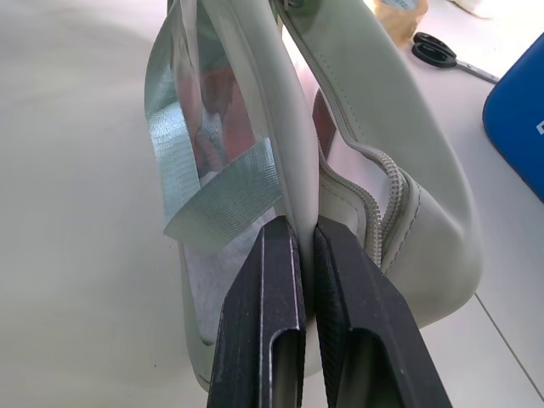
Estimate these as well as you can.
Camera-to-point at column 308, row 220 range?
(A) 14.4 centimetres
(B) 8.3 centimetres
B
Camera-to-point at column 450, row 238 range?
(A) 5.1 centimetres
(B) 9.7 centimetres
B
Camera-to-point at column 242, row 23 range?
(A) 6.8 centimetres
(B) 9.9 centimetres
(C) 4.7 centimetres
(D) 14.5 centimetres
B
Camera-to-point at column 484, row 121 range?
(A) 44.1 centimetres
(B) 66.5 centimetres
A
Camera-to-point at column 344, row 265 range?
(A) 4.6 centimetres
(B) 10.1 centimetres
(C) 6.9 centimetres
C
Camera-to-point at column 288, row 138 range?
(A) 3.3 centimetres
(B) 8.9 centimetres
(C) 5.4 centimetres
B
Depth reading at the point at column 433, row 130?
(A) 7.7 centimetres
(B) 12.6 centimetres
B
